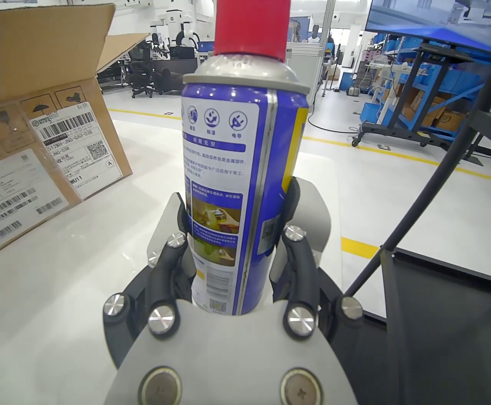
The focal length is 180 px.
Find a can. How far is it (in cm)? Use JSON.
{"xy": [244, 111], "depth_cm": 6.9}
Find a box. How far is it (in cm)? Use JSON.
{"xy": [62, 151], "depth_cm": 23.4}
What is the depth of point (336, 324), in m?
0.062
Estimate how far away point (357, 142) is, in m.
2.208
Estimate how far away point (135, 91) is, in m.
3.965
